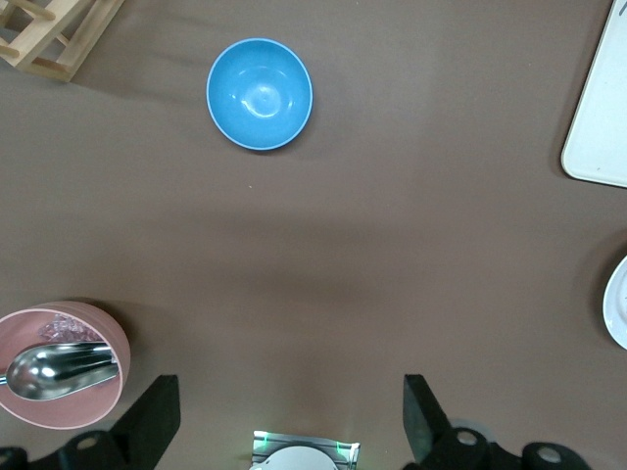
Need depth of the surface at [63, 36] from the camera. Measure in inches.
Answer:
Looks like 19.4 in.
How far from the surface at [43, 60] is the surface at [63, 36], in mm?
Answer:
approx 48 mm
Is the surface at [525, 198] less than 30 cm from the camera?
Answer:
No
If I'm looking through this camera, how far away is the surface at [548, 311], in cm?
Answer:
Estimated at 61.8 cm.
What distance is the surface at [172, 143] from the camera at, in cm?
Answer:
That's 54.1 cm.
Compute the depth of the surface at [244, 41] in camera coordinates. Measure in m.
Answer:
The surface at [244, 41] sits about 0.458 m away.
